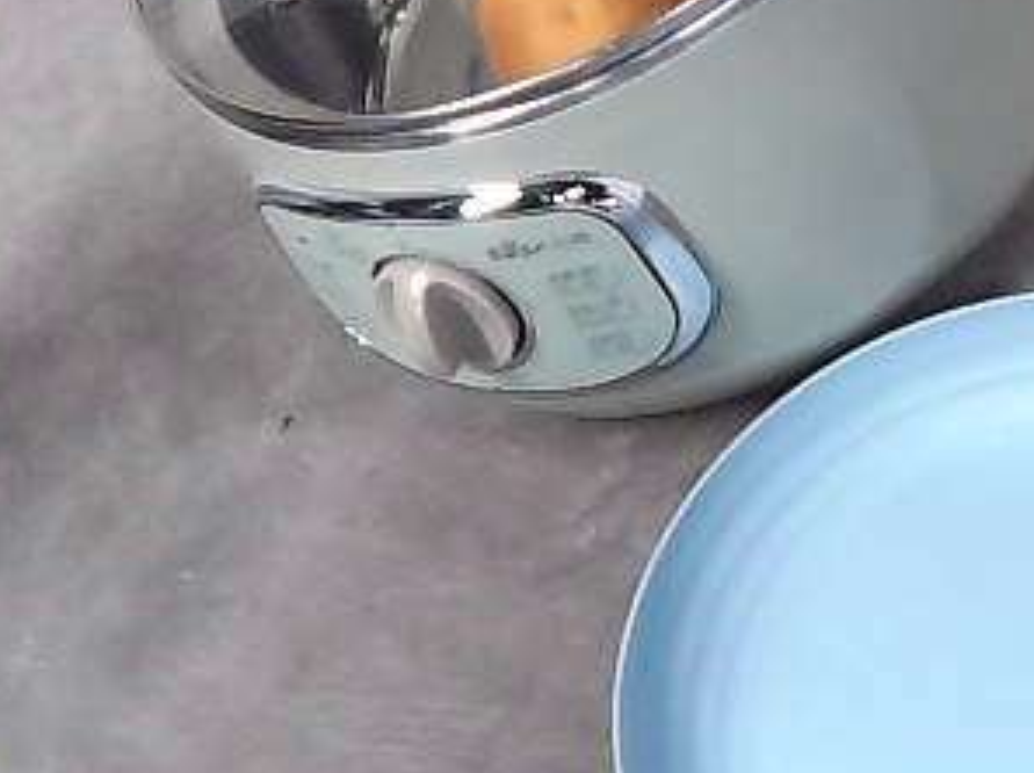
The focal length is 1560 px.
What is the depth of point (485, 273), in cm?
37.5
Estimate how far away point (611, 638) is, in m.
0.434
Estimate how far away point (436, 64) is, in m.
0.505
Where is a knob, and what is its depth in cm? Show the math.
Location: (454, 322)
Endpoints: (384, 318), (520, 318)
Apparent size = 520 − 384 = 136 px
Physical size ≈ 3.6 cm
Distance from the camera = focal length × physical size ÷ apparent size = 1560 × 3.6 ÷ 136 = 41.3 cm
